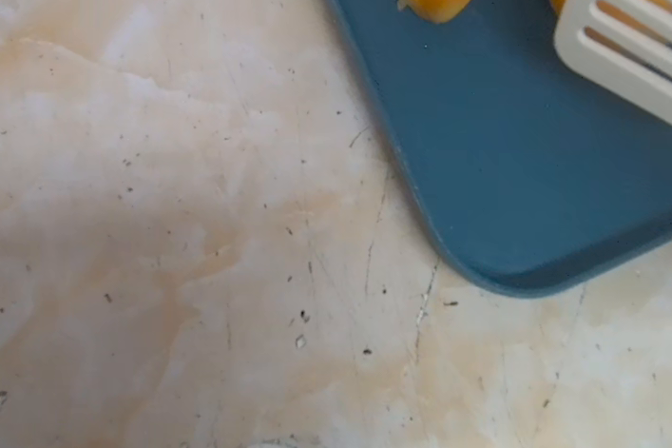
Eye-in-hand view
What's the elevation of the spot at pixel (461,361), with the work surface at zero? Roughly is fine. 0 millimetres.
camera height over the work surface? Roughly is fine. 215 millimetres.
